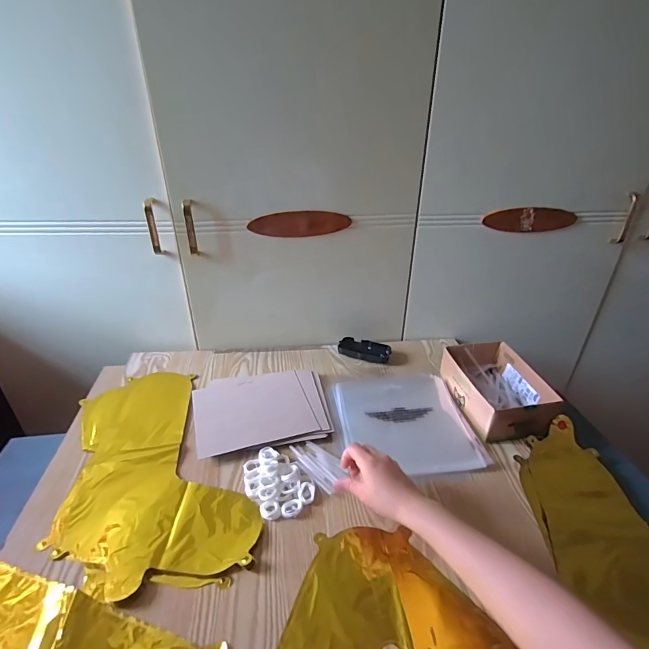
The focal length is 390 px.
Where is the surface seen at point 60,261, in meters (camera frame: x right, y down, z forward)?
(-0.569, -0.136, 0.842)

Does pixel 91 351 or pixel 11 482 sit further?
pixel 91 351

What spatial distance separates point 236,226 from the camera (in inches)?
28.85

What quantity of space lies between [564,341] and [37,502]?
116.0cm

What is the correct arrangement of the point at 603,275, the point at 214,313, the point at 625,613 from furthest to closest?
the point at 603,275 → the point at 214,313 → the point at 625,613

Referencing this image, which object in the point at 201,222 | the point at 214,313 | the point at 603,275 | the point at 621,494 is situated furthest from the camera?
the point at 603,275

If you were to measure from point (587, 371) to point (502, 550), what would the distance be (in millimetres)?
1864

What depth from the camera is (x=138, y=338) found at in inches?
36.08

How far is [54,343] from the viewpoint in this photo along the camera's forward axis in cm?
89.3

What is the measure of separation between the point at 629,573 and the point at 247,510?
473 mm

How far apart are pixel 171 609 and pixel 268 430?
0.268 metres

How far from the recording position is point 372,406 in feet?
2.295

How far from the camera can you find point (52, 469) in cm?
58.8

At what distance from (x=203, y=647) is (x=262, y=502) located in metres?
0.165

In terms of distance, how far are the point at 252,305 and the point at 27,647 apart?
583 mm

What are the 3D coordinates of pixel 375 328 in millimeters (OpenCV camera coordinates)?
(114, 8, 876)

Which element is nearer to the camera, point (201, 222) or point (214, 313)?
point (201, 222)

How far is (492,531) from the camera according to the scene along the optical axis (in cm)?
51.3

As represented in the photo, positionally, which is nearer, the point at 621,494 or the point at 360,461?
the point at 360,461

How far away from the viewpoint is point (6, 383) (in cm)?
90.3

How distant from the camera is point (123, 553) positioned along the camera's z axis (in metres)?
0.469

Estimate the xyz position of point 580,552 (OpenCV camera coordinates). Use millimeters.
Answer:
(319, 284, 487)

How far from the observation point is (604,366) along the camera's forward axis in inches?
72.14
